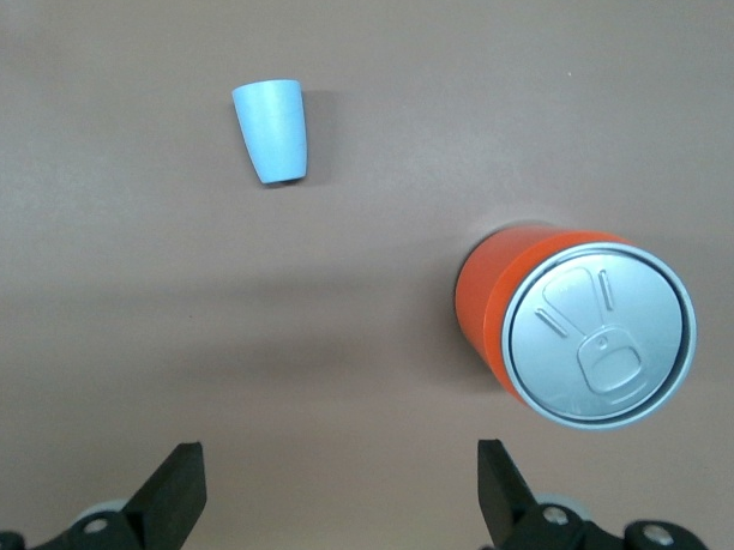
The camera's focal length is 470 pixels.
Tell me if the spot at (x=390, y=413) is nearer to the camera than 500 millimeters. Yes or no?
no

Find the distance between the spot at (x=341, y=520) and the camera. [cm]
The camera is 64.7 centimeters from the spot at (x=341, y=520).

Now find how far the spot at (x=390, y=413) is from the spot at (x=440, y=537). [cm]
About 19.7 centimeters, straight-line.

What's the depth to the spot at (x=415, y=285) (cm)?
It's 59.7 centimeters away.

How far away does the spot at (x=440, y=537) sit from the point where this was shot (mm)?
The camera is 644 millimeters from the spot at (x=440, y=537).

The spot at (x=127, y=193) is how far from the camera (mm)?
Depth: 597 millimeters.

